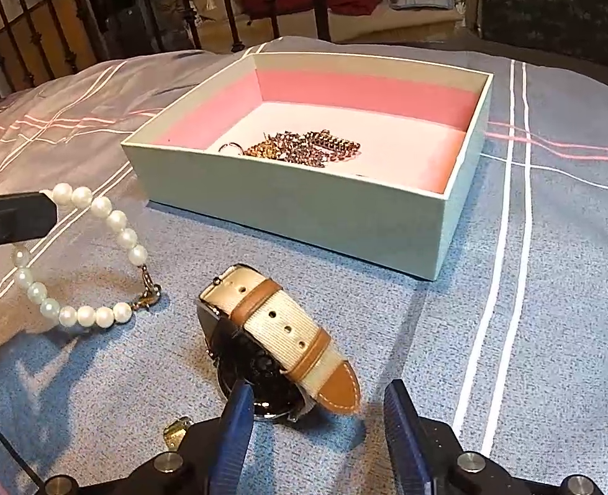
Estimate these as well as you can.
**Question:** Please tell me the depth of the spot at [23, 400] as seen from the camera. Use centimetres. Round it.
**Answer:** 15

**Question:** Please tell me the depth of the spot at [103, 188] as seen from the camera. Use centimetres. Round it.
**Answer:** 30

**Question:** Please tell me the depth of the spot at [291, 60] as seen from the camera. Use centimetres. Round it.
**Answer:** 29

**Question:** Please tell me the depth of the spot at [333, 460] as seen from the camera. Use centimetres. Round it.
**Answer:** 12

**Question:** Please tell me the depth of the spot at [526, 222] as seen from the camera. Use centimetres. Round it.
**Answer:** 19

**Question:** Please tell me the depth of the spot at [381, 140] as seen from the camera. Use centimetres. Round it.
**Answer:** 26

**Question:** Tell me how far into the scene the spot at [102, 283] sits, measured from the camera. Use centimetres. Round it.
**Answer:** 20

